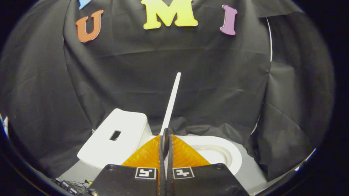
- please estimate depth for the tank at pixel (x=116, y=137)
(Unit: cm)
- Estimated at 38.8 centimeters.
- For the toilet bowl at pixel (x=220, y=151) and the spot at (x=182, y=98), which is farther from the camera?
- The spot at (x=182, y=98) is the farther one.
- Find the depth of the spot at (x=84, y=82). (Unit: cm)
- The camera is 96.2 centimeters from the spot at (x=84, y=82).
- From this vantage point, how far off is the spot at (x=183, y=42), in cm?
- Estimated at 75.8 centimeters.
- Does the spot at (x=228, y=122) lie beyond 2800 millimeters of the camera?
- Nope.
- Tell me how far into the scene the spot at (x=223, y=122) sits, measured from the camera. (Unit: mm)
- The spot at (x=223, y=122) sits about 1172 millimeters away.
